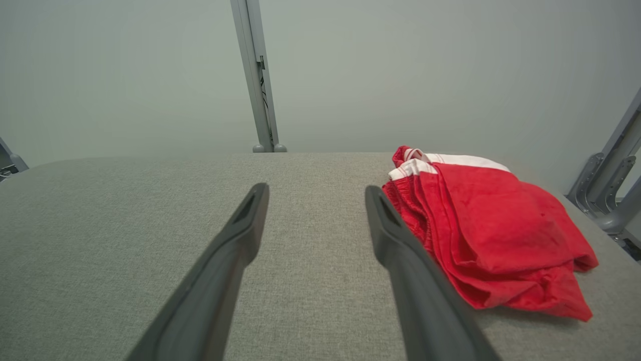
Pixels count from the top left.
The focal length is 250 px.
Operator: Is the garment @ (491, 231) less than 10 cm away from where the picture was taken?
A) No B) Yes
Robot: A) No
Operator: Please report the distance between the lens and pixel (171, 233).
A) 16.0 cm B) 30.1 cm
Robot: B) 30.1 cm
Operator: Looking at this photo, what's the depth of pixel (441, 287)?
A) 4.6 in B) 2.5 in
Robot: B) 2.5 in
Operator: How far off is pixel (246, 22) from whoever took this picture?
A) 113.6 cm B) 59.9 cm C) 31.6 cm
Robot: B) 59.9 cm
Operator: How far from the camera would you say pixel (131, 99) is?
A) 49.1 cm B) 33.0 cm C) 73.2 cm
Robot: C) 73.2 cm
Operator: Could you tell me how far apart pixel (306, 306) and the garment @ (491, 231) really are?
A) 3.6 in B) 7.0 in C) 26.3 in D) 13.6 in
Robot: B) 7.0 in
